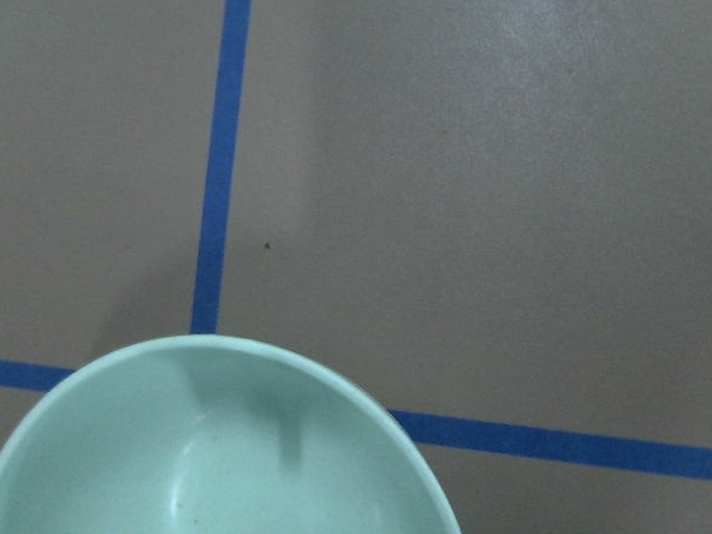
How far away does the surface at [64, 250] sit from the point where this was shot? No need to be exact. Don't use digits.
two hundred thirteen millimetres

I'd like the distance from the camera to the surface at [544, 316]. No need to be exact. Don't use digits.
one hundred eighty-four millimetres

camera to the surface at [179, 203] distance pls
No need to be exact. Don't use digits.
two hundred six millimetres

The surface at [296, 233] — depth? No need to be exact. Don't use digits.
one hundred ninety-nine millimetres

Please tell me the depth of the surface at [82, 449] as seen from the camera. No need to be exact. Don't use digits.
one hundred seventy-five millimetres

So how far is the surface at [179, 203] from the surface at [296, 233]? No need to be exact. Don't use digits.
forty-six millimetres

